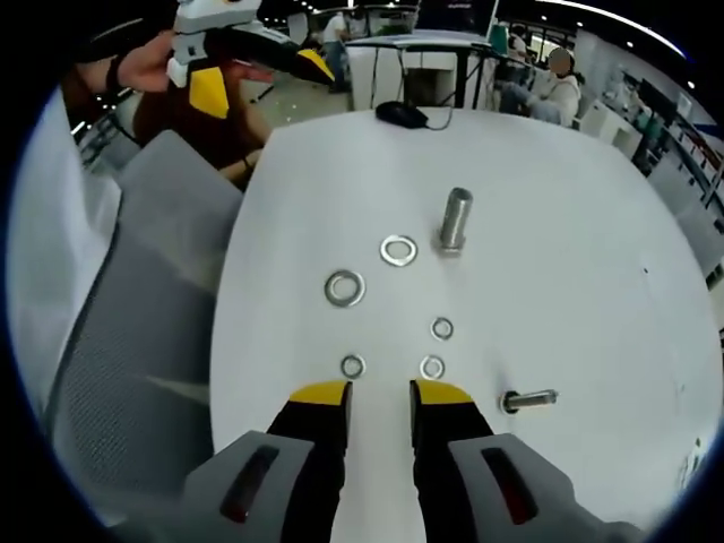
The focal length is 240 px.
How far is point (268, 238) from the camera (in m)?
0.250
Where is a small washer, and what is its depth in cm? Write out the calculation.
Location: (388, 240)
Endpoints: (380, 251), (416, 251)
Size in pixels = 416 - 380 = 36 px
Real size: about 3.4 cm
Depth = focal length * real size / size in pixels = 240 * 3.4 / 36 = 22.7 cm
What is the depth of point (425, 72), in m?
1.618
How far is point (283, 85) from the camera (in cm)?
363.9
